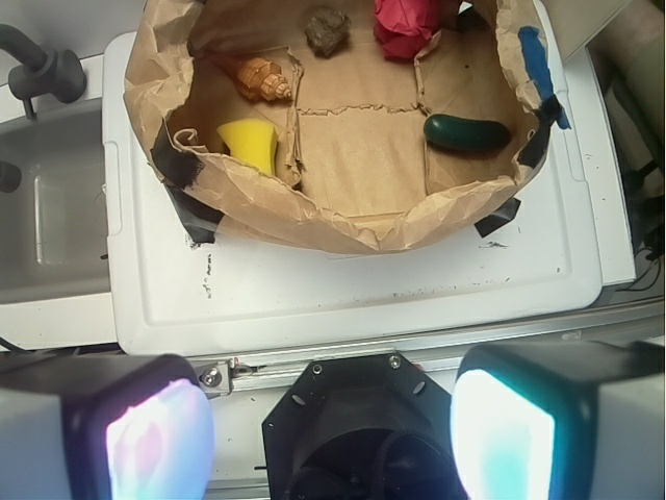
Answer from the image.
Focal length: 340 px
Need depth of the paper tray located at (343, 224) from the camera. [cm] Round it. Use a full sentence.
The paper tray located at (343, 224) is at a depth of 15 centimeters.
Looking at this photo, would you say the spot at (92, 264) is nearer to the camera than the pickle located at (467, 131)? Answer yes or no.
No
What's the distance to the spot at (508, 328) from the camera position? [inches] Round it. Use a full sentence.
In this image, the depth of the spot at (508, 328) is roughly 11 inches.
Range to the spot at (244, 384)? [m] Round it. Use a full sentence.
From the lens, the spot at (244, 384) is about 0.27 meters away.
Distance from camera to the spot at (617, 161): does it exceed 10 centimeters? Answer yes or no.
Yes
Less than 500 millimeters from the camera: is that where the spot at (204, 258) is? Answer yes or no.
Yes
